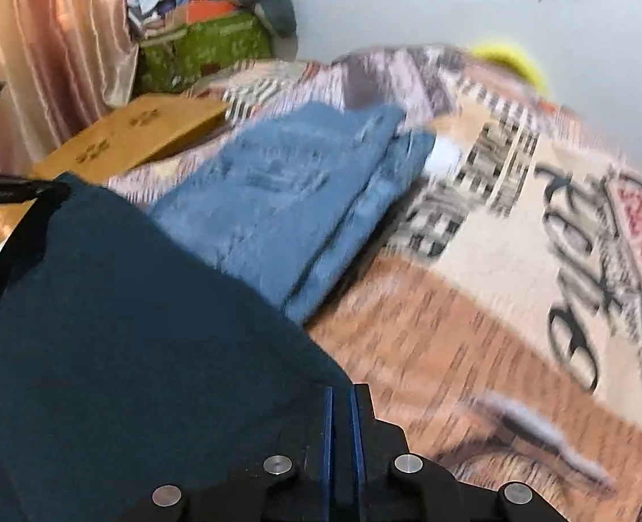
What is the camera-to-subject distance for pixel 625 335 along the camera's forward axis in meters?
0.191

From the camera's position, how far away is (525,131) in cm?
37.9

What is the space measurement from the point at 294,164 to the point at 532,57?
115.2 centimetres

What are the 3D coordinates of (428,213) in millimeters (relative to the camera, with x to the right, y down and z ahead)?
(79, -37, 253)

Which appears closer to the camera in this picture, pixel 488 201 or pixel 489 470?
pixel 489 470

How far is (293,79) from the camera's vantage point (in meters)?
0.812

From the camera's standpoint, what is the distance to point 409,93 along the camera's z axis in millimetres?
426

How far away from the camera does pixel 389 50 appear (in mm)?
515

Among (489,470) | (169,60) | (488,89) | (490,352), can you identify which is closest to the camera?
(489,470)

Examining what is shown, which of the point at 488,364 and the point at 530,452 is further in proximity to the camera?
the point at 488,364

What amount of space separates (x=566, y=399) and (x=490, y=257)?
10.9 cm

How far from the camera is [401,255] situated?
22.0 centimetres

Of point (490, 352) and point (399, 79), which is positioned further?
point (399, 79)

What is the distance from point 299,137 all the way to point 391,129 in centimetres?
8.2

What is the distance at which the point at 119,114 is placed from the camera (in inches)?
27.59

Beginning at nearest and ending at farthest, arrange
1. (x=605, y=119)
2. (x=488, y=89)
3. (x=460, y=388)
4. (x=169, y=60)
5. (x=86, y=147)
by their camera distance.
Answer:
(x=460, y=388)
(x=488, y=89)
(x=86, y=147)
(x=605, y=119)
(x=169, y=60)

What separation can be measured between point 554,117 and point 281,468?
1.759ft

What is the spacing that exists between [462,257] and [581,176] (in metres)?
0.253

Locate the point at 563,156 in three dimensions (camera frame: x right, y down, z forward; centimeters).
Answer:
(29.4, -14.1, 34.6)

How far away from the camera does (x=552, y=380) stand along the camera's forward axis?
0.170 meters

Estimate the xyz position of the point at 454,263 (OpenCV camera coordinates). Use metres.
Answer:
(0.085, 0.000, 0.214)

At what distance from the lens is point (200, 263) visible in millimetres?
197
